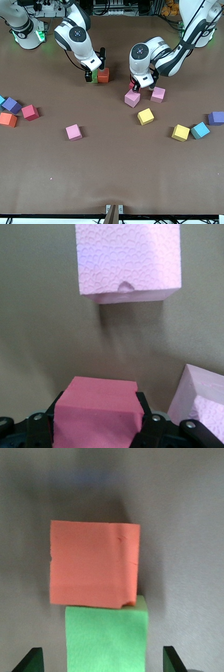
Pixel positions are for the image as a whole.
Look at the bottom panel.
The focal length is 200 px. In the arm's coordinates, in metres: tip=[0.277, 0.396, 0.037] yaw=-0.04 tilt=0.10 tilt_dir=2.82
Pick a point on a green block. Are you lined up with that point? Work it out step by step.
Green block: pixel (105, 648)
Spot straight below the gripper: (103, 649)
Gap right in the picture ≈ 0.005 m
Gap up in the picture ≈ 0.008 m
Picture right, in the arm's axes = (cos(yaw), sin(yaw)) = (cos(-0.04), sin(-0.04)) = (0.999, -0.040)
Picture up, in the arm's axes = (-sin(yaw), cos(yaw)) = (0.040, 0.999)
Move = gap right × picture right + gap up × picture up = 0.005 × (0.999, -0.040) + 0.008 × (0.040, 0.999) = (0.005, 0.008) m
Goal = tip + move = (0.277, 0.396) + (0.005, 0.008) = (0.282, 0.404) m
Length of the move = √(0.005² + 0.008²) = 0.009 m
Lined up (within 0.02 m)? 0.009 < 0.02, so yes
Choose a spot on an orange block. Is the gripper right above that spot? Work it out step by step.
Orange block: pixel (93, 563)
Spot straight below the gripper: (103, 649)
Gap right in the picture ≈ -0.003 m
Gap up in the picture ≈ 0.069 m
Picture right, in the arm's axes = (cos(yaw), sin(yaw)) = (cos(-0.04), sin(-0.04)) = (0.999, -0.040)
Picture up, in the arm's axes = (-sin(yaw), cos(yaw)) = (0.040, 0.999)
Move = gap right × picture right + gap up × picture up = -0.003 × (0.999, -0.040) + 0.069 × (0.040, 0.999) = (0.000, 0.069) m
Goal = tip + move = (0.277, 0.396) + (0.000, 0.069) = (0.277, 0.465) m
Length of the move = √(0.000² + 0.069²) = 0.069 m
Lined up (within 0.02 m)? 0.069 ≥ 0.02, so no
